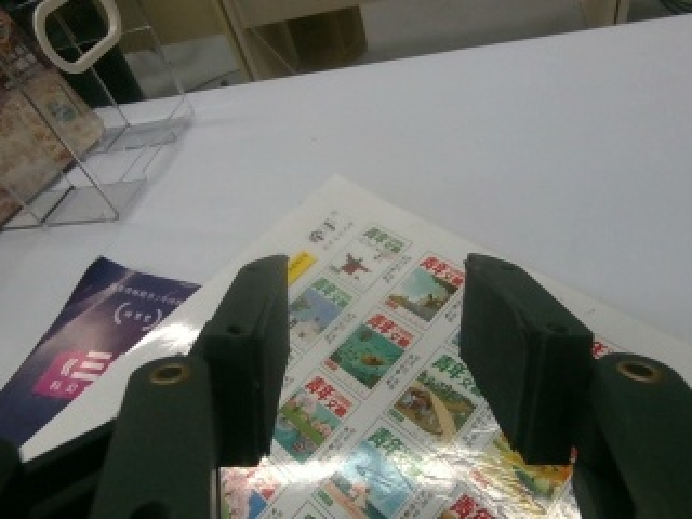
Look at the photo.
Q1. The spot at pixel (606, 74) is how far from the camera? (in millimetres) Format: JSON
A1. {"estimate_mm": 316}

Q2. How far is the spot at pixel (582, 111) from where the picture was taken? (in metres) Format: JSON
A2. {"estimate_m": 0.296}

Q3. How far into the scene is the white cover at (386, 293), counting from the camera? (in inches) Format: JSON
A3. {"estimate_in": 8.0}

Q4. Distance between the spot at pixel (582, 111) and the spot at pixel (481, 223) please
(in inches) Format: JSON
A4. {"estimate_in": 4.5}

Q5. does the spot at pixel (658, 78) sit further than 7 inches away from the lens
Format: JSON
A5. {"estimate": true}

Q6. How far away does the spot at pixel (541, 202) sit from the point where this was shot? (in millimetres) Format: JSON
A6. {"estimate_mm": 252}

